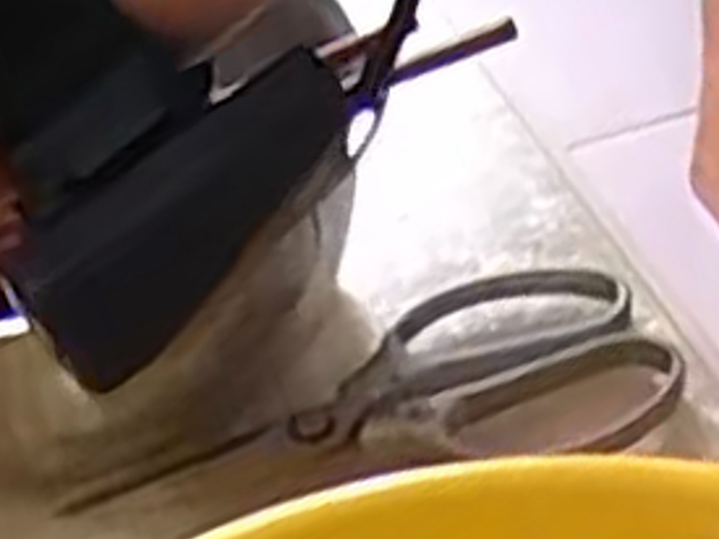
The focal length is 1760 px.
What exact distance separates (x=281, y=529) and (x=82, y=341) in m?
0.111

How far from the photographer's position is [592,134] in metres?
1.459

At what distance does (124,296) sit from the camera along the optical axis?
315 millimetres

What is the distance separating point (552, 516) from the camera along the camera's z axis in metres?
0.410

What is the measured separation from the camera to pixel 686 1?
1.413m

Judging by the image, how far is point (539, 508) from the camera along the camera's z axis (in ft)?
1.344

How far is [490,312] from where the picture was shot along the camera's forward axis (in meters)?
0.642

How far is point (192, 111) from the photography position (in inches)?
12.57

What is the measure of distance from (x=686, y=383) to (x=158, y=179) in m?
0.322

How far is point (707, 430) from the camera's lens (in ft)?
1.940

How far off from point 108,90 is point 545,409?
0.310 meters

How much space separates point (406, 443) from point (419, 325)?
0.060 metres

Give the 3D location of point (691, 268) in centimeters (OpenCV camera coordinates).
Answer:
(28.1, -0.1, 147.9)

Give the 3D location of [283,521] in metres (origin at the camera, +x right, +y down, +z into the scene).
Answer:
(-0.017, 0.058, 0.407)

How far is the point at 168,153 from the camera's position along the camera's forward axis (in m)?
0.317

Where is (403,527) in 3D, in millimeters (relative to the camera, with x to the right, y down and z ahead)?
(10, 60, 409)
